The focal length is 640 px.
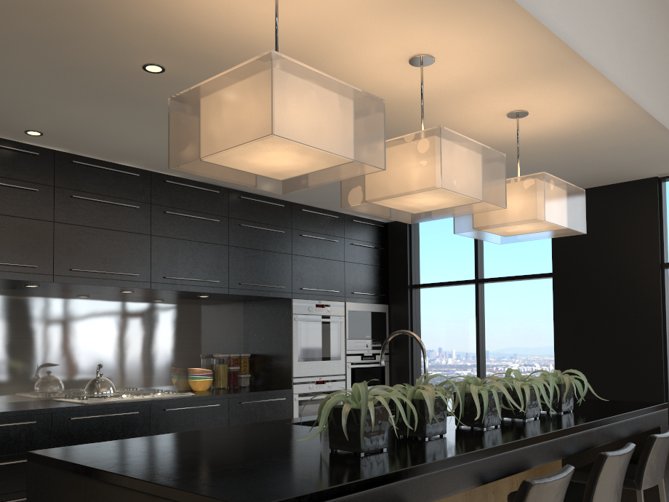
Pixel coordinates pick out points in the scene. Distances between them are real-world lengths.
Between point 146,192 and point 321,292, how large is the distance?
195 centimetres

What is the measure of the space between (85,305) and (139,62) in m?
2.60

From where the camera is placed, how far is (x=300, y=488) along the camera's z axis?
1525 millimetres

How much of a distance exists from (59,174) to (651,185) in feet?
14.5

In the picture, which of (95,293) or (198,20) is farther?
(95,293)

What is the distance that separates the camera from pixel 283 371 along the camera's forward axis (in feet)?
18.9

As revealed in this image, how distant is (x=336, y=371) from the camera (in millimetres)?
6114

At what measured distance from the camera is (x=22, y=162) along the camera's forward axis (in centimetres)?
419

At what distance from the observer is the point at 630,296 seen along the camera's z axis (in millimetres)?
5171

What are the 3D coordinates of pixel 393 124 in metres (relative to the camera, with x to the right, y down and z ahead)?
(0.35, -0.75, 3.93)

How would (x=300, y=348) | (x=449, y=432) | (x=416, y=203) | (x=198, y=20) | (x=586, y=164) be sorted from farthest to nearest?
(x=300, y=348), (x=586, y=164), (x=416, y=203), (x=198, y=20), (x=449, y=432)

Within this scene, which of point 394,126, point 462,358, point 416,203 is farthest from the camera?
point 462,358

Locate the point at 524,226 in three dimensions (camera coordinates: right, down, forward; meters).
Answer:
(1.06, -0.13, 3.61)

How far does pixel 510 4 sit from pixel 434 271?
13.7 feet

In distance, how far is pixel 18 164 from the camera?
13.7 feet

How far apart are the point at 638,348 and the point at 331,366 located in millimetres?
2681

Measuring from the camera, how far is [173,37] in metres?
2.85

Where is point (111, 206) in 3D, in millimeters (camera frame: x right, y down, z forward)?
(-1569, -304, 4601)

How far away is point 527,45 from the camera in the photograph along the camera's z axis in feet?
9.64

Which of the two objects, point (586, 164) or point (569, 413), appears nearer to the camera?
point (569, 413)

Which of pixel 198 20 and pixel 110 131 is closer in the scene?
pixel 198 20

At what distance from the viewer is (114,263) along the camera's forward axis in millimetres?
4559

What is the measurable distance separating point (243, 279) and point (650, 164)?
10.7 ft
